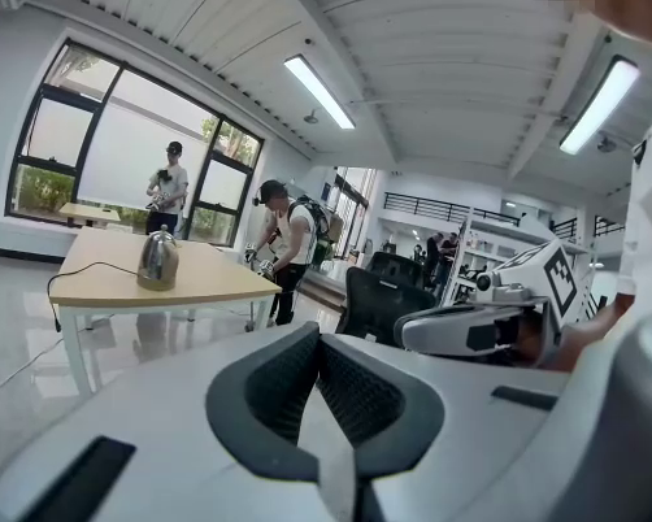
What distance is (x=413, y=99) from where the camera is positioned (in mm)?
1644

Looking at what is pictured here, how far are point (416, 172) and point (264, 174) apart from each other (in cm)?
267.9

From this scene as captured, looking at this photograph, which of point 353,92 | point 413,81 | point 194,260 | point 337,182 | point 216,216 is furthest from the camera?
point 337,182

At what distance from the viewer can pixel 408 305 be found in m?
1.034

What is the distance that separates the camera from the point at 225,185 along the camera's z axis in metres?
2.943

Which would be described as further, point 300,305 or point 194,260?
point 300,305

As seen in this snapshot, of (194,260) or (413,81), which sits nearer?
(194,260)

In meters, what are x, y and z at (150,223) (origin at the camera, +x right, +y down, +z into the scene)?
(-2.012, -0.381, 1.745)

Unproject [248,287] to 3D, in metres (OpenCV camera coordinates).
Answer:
(-0.389, 0.139, 0.951)

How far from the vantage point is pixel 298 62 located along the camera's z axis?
1173 millimetres

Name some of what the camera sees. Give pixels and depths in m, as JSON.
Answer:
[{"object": "kettle", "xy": [159, 261], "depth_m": 0.579}]

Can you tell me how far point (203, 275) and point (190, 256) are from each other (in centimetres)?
32.4

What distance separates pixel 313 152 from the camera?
3.896 meters

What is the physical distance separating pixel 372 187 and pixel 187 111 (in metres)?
4.525

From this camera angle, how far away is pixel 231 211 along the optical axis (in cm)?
319.8

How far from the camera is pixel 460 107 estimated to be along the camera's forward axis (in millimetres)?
1488

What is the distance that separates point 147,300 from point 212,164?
2938 millimetres

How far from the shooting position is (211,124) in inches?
92.41
